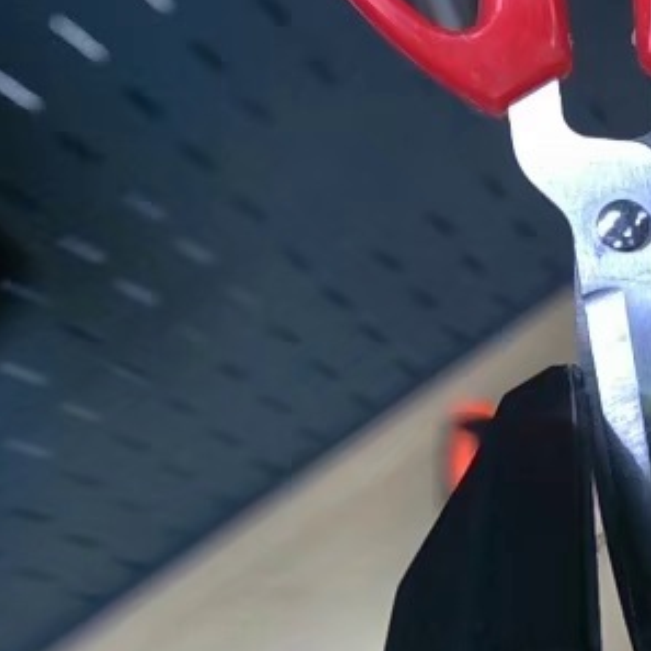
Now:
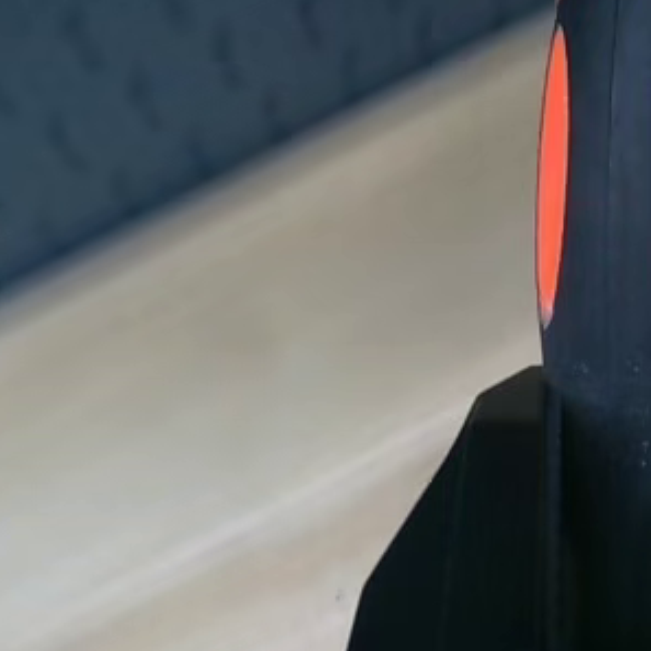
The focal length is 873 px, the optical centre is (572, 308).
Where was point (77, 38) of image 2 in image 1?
[217, 423]
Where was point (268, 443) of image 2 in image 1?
out of view
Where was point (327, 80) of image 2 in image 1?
[377, 418]
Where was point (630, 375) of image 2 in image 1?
moved
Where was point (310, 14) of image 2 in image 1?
[357, 382]
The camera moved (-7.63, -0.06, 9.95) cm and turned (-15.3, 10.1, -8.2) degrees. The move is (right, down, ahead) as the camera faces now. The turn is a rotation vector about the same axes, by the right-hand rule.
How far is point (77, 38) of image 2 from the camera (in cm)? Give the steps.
Same point in image 1: (217, 423)
Lens distortion: too large to triangulate
Depth by eye ≈ 21.4 cm
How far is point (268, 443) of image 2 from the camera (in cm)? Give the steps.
Same point in image 1: out of view, so can't triangulate
Depth by eye ≈ 21.4 cm
